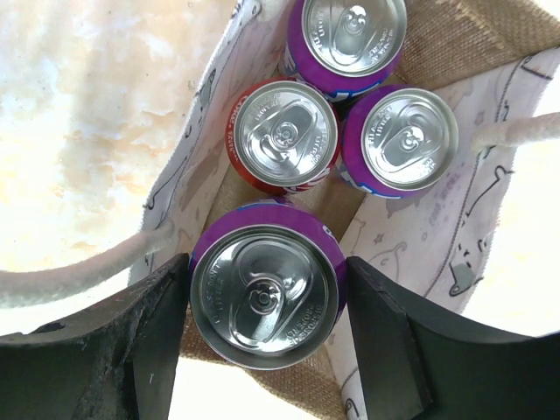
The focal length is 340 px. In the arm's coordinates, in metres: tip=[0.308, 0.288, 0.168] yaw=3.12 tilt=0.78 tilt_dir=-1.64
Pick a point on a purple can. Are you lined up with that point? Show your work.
Purple can: at (267, 303)
Spot straight below the gripper: (271, 259)
Offset right in the picture ~ -0.002 m
Offset up in the picture ~ -0.010 m
Picture right, in the arm's axes = (cos(yaw), sin(yaw)) = (cos(3.12), sin(3.12)) = (-1.000, 0.022)
Picture up, in the arm's axes = (-sin(yaw), cos(yaw)) = (-0.022, -1.000)
Move = offset right * picture right + offset up * picture up = -0.002 * (-1.000, 0.022) + (-0.010) * (-0.022, -1.000) = (0.002, 0.010) m
Goal = tip + move = (0.308, 0.288) + (0.002, 0.010) = (0.310, 0.298) m
Distance to move = sqrt(0.002**2 + 0.010**2) = 0.010 m
Lined up (within 0.02 m)? 0.010 < 0.02, so yes
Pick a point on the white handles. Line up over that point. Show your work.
White handles: at (70, 276)
Spot straight below the gripper: (271, 259)
Offset right in the picture ~ -0.059 m
Offset up in the picture ~ 0.006 m, ignoring height (the point only appears below the landing spot because of the viewpoint)
Picture right, in the arm's axes = (cos(yaw), sin(yaw)) = (cos(3.12), sin(3.12)) = (-1.000, 0.022)
Picture up, in the arm's axes = (-sin(yaw), cos(yaw)) = (-0.022, -1.000)
Move = offset right * picture right + offset up * picture up = -0.059 * (-1.000, 0.022) + 0.006 * (-0.022, -1.000) = (0.059, -0.007) m
Goal = tip + move = (0.308, 0.288) + (0.059, -0.007) = (0.367, 0.281) m
Distance to move = sqrt(0.059**2 + (-0.007)**2) = 0.059 m
Already lined up (within 0.02 m)? 0.059 >= 0.02, so no
